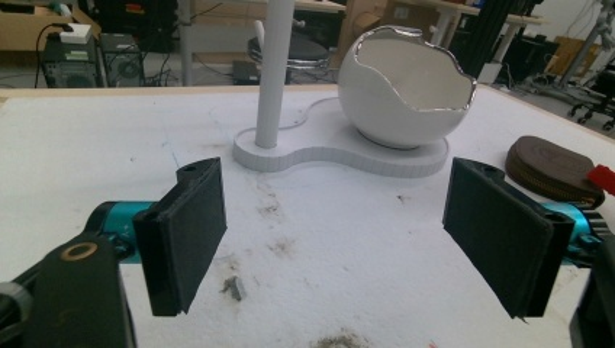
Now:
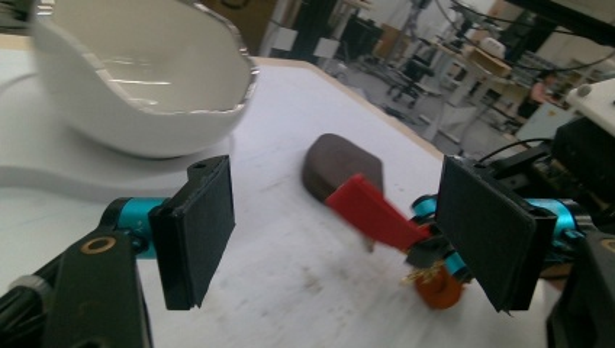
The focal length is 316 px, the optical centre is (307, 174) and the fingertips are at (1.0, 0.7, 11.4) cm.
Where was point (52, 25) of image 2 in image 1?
[361, 64]
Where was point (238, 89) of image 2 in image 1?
[463, 96]
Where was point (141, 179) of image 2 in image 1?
[398, 159]
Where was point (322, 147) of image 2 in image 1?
[524, 145]
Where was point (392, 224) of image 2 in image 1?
out of view
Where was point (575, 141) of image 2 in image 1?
out of view
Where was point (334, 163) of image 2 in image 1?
[540, 157]
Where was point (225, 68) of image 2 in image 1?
[447, 84]
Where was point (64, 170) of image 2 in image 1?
[357, 152]
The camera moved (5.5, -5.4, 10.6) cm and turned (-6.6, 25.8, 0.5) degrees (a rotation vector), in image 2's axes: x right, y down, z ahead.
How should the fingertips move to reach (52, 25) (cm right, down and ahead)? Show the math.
Match in image 1: (361, 64)
Lens distortion: small
Corrected for the turn = (361, 64) rotated by (6.6, -25.8, -0.5) degrees = (213, 17)
Disparity in x = 213 − 52 = 161 px
Pixels from centre = 213 − 307 = -94 px
Depth = (focal length × move right − pixels from centre × move ahead) / disparity = (316 × 5.5 − (-94) × 10.6) / 161 = (1738 − (-996.4)) / 161 = 2734.4 / 161 = 17.0 cm
Right of the camera ≈ -13.9 cm
Down from the camera ≈ -8.1 cm
Offset = (right, down, depth) − fingertips = (-13.9, -8.1, 17.0) − (1.0, 0.7, 11.4) = (-14.9, -8.8, 5.6) cm
Would closing now pinch that exact spot? no
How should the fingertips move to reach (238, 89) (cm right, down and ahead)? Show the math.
Match in image 1: (463, 96)
Lens distortion: small
Corrected for the turn = (463, 96) rotated by (6.6, -25.8, -0.5) degrees = (311, 65)
Disparity in x = 311 − 238 = 73 px
Pixels from centre = 311 − 307 = 4 px
Depth = (focal length × move right − pixels from centre × move ahead) / disparity = (316 × 5.5 − 4 × 10.6) / 73 = (1738 − 42.4) / 73 = 1695.6 / 73 = 23.2 cm
Right of the camera = (x − centre x) × depth / focal length = (238 − 307) × 23.2 / 316 = -5.1 cm
Down from the camera = (y − centre y) × depth / focal length = (89 − 174) × 23.2 / 316 = -6.2 cm
Offset = (right, down, depth) − fingertips = (-5.1, -6.2, 23.2) − (1.0, 0.7, 11.4) = (-6.1, -6.9, 11.8) cm
Would closing now pinch that exact spot? no
